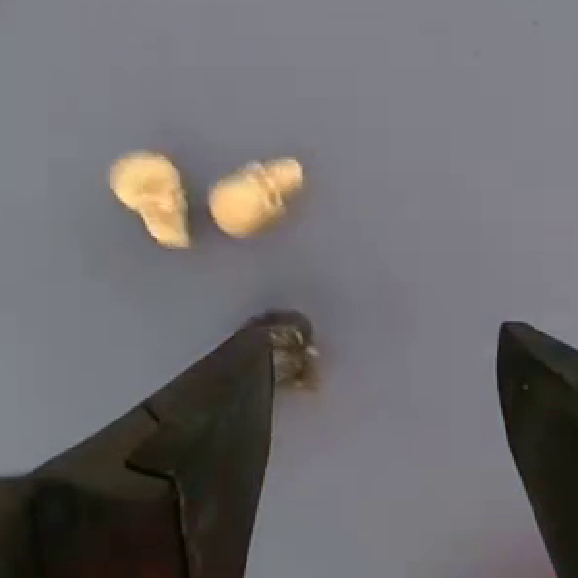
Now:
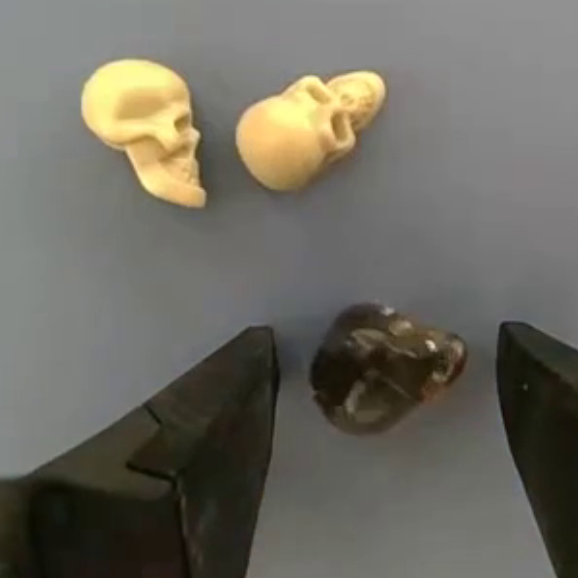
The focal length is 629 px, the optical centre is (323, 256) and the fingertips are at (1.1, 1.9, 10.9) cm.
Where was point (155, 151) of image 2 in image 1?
[159, 212]
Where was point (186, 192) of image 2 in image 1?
[178, 238]
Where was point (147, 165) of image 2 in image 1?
[154, 221]
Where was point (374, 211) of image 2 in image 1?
[303, 251]
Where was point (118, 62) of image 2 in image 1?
[132, 154]
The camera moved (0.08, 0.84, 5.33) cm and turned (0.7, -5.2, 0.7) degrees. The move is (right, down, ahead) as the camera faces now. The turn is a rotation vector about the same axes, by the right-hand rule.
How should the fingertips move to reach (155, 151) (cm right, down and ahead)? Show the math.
Match in image 1: (159, 212)
Lens distortion: small
With the camera's turn undone = (159, 212) rotated by (-0.7, 5.2, -0.7) degrees = (218, 222)
Parallax in y = 222 - 151 = 71 px
Pixels from centre = 222 - 256 = -34 px
Depth = (focal length * move down - pixels from centre * move ahead) / parallax = (629 * 0.84 - (-34) * 5.33) / 71 = (528.36 - (-181.22)) / 71 = 709.58 / 71 = 10.0 cm
Right of the camera = (x - centre x) * depth / focal length = (155 - 323) * 10.0 / 629 = -2.7 cm
Down from the camera = (y - centre y) * depth / focal length = (151 - 256) * 10.0 / 629 = -1.7 cm
Offset = (right, down, depth) - fingertips = (-2.7, -1.7, 10.0) - (1.1, 1.9, 10.9) = (-3.8, -3.6, -0.9) cm
Between the fingers? no
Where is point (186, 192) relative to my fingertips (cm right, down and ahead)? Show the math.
Match in image 1: (178, 238)
Lens distortion: small
With the camera's turn undone = (178, 238) rotated by (-0.7, 5.2, -0.7) degrees = (237, 247)
Parallax in y = 247 - 192 = 55 px
Pixels from centre = 247 - 256 = -9 px
Depth = (focal length * move down - pixels from centre * move ahead) / parallax = (629 * 0.84 - (-9) * 5.33) / 55 = (528.36 - (-47.97)) / 55 = 576.33 / 55 = 10.5 cm
Right of the camera = (x - centre x) * depth / focal length = (186 - 323) * 10.5 / 629 = -2.3 cm
Down from the camera = (y - centre y) * depth / focal length = (192 - 256) * 10.5 / 629 = -1.1 cm
Offset = (right, down, depth) - fingertips = (-2.3, -1.1, 10.5) - (1.1, 1.9, 10.9) = (-3.4, -3.0, -0.4) cm
Between the fingers? no
